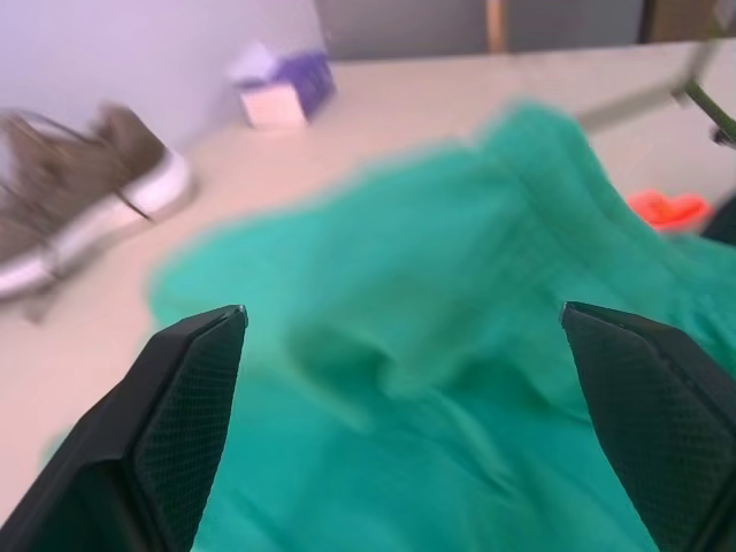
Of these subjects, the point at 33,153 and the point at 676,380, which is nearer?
the point at 676,380

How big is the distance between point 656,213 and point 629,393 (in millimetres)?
266

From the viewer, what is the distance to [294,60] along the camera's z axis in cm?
65.0

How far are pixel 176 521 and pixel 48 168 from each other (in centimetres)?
48.4

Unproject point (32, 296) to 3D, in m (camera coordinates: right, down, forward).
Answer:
(-0.321, 0.018, 0.429)

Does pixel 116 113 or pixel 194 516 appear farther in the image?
pixel 116 113

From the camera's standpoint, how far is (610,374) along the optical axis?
0.084 meters

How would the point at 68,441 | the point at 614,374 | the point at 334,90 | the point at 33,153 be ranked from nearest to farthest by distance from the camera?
the point at 68,441, the point at 614,374, the point at 33,153, the point at 334,90

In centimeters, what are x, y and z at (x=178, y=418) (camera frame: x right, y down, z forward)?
(-2.9, 2.1, 6.8)

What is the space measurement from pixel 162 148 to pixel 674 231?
1.660 ft

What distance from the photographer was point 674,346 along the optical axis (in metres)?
0.072

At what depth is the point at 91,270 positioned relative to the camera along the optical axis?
44.0cm

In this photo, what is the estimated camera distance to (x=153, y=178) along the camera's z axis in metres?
0.502

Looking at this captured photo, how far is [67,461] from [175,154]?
0.544 m

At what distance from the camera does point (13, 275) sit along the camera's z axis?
41.0 centimetres

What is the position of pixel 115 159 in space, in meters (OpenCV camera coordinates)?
(-0.268, -0.126, 0.477)

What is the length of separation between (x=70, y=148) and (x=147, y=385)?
0.489 metres

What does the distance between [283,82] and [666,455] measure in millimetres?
638

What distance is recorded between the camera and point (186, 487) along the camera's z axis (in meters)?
0.070

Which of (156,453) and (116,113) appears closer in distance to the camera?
(156,453)

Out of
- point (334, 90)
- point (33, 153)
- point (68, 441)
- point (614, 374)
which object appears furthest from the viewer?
point (334, 90)

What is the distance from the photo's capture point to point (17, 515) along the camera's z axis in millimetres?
53

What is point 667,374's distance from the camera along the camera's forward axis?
0.068 meters
